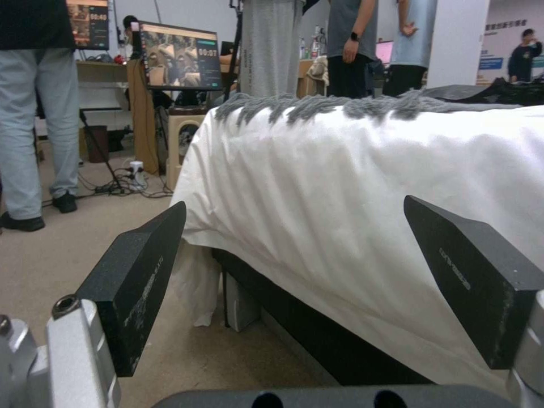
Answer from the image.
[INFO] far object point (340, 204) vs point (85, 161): Point (85, 161)
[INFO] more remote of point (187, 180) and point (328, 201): Point (187, 180)
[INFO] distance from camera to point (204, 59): 83.7 in
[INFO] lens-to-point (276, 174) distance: 17.4 in
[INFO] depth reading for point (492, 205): 9.2 in
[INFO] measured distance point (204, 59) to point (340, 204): 81.2 in
